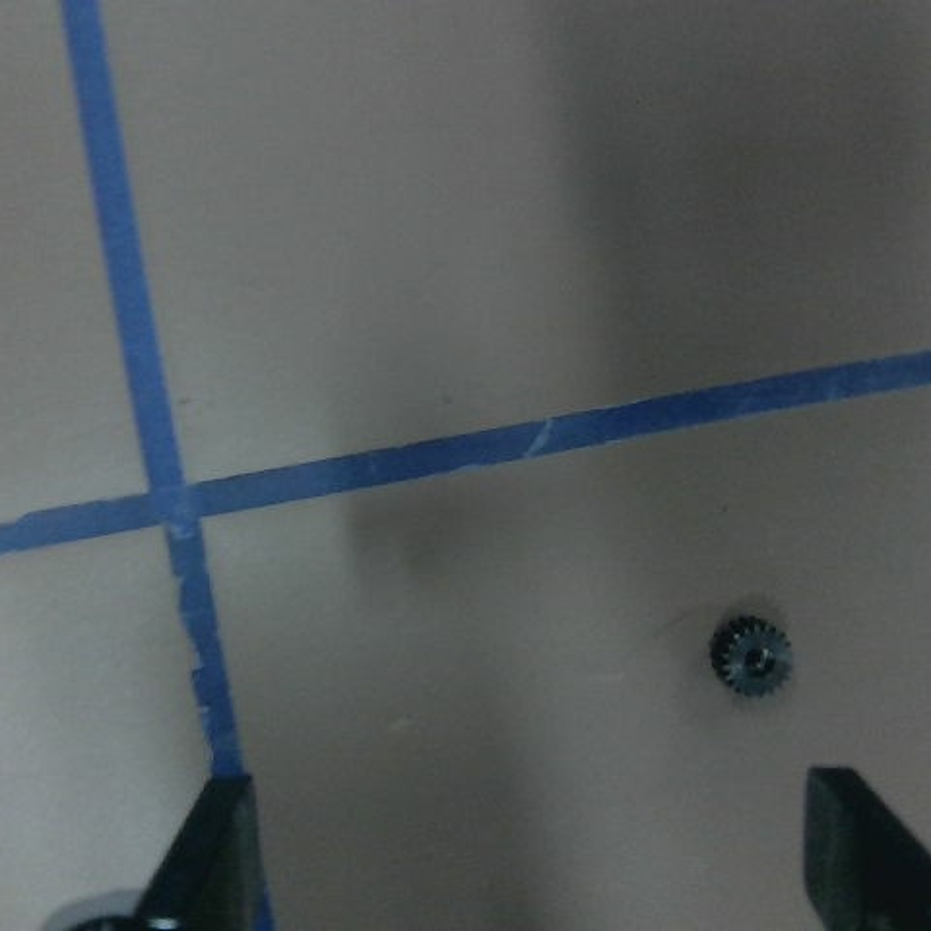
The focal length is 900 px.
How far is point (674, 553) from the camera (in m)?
0.265
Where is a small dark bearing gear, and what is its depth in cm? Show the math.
Location: (749, 650)
Edge pixels: (721, 626), (780, 685)
Size in the image = √((780 − 721)² + (685 − 626)²) = 83 px
Real size ≈ 2.5 cm
Distance from the camera = focal length × real size / size in the image = 900 × 2.5 / 83 = 27.1 cm
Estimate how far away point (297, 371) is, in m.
0.251
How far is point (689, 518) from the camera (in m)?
0.264
